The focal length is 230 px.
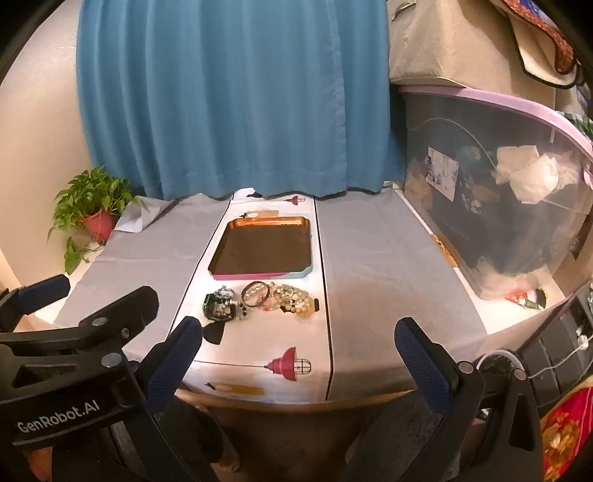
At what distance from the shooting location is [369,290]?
0.47 metres

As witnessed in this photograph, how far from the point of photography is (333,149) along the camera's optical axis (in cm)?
68.1

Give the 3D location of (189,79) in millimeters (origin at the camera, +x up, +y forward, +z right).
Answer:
(595, 564, -376)

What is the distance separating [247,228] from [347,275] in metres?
0.34

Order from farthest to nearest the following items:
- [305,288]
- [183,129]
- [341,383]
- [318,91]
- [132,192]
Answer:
[132,192], [183,129], [318,91], [305,288], [341,383]

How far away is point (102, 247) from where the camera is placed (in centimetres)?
67.1

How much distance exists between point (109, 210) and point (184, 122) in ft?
1.44

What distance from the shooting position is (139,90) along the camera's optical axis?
0.54 metres

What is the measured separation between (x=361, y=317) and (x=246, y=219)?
18.27 inches

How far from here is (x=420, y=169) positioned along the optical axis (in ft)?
2.10

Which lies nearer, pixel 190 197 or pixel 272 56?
pixel 272 56

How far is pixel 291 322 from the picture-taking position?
41.8 centimetres

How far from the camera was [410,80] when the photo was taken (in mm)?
433

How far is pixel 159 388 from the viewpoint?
0.06 m

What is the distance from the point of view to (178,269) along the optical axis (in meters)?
0.55

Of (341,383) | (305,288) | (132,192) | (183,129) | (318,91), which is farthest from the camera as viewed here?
(132,192)

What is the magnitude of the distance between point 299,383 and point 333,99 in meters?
0.74

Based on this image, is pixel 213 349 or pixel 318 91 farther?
pixel 318 91

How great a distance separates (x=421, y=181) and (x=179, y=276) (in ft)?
2.54

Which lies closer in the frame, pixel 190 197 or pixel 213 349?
pixel 213 349

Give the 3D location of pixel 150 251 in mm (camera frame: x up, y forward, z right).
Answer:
(-3, 623, -470)

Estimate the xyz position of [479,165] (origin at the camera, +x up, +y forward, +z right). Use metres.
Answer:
(0.179, 0.345, 0.386)

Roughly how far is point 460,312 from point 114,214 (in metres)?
1.12
